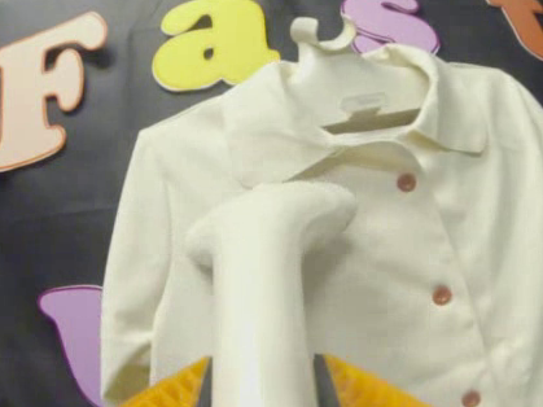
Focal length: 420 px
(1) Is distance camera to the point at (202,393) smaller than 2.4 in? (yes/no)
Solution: No
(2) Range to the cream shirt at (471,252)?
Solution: That's 11.5 in.
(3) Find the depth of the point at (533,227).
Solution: About 11.9 in from the camera.
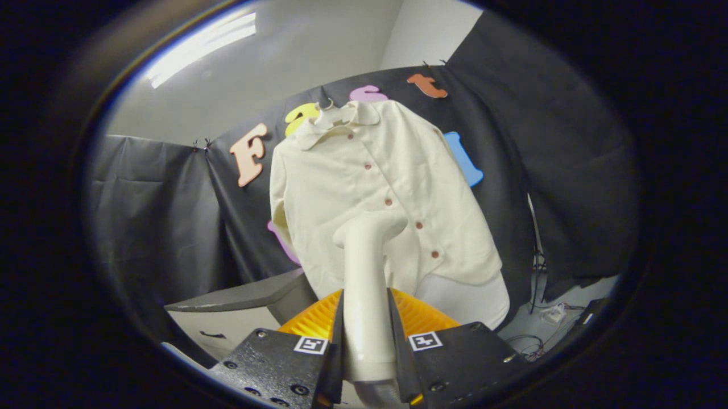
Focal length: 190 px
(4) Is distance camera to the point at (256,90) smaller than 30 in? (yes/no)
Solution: No
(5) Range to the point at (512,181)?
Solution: That's 27.3 in.
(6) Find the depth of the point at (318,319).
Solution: About 3.6 in from the camera.
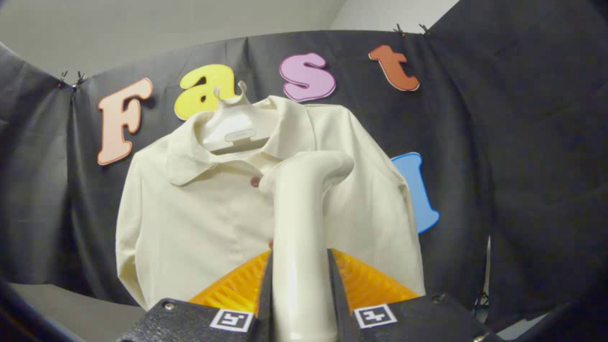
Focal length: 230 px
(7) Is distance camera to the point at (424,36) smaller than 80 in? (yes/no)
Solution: Yes
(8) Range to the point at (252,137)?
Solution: That's 12.9 in.
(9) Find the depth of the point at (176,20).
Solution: About 55.3 in from the camera.
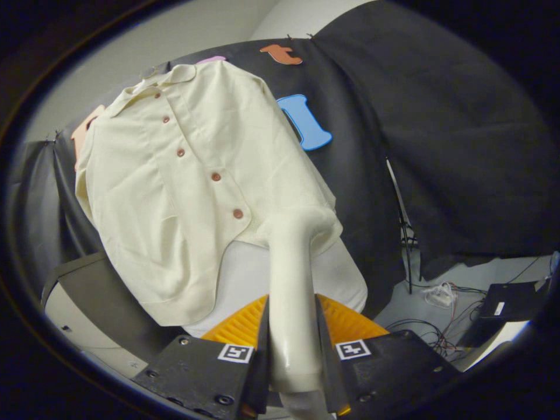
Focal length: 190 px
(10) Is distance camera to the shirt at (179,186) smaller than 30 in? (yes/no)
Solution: Yes
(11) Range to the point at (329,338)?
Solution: That's 2.9 in.
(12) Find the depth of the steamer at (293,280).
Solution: About 4.8 in from the camera.
